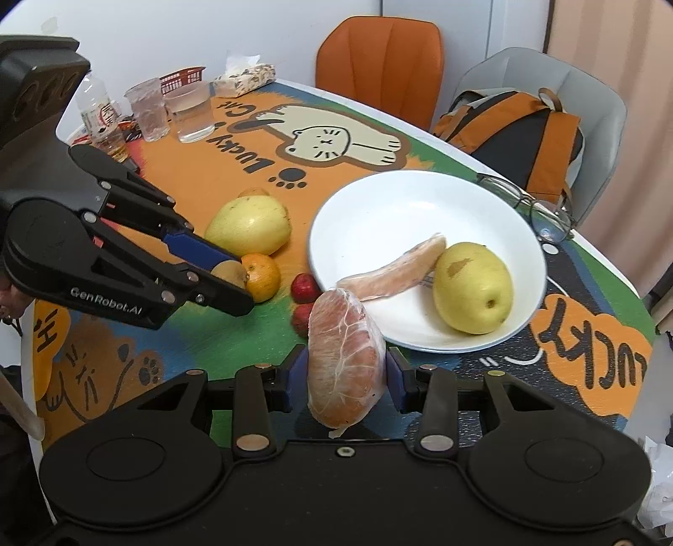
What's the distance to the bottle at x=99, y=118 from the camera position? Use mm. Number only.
385

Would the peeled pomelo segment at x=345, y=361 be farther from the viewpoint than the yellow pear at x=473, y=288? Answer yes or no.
No.

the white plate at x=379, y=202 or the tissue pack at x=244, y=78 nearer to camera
white plate

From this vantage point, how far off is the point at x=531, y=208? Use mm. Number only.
317

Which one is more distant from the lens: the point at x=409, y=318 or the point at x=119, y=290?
point at x=409, y=318

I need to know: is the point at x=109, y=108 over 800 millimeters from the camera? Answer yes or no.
No.

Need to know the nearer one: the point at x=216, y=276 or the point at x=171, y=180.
point at x=216, y=276

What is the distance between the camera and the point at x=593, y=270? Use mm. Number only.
276

